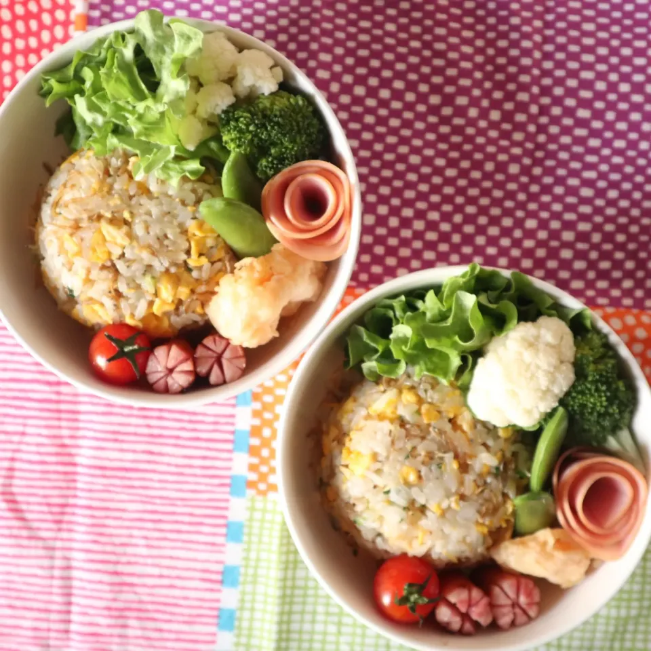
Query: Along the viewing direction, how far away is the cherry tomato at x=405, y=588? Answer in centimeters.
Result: 41 cm
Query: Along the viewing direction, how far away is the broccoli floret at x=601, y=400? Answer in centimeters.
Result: 40 cm
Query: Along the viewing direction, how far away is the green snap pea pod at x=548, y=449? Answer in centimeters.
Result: 42 cm
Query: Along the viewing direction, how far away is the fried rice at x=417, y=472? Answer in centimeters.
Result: 42 cm
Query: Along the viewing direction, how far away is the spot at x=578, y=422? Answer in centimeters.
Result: 42 cm
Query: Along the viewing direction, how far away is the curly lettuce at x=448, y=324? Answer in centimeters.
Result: 41 cm
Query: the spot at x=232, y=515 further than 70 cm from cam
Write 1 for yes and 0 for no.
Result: 0
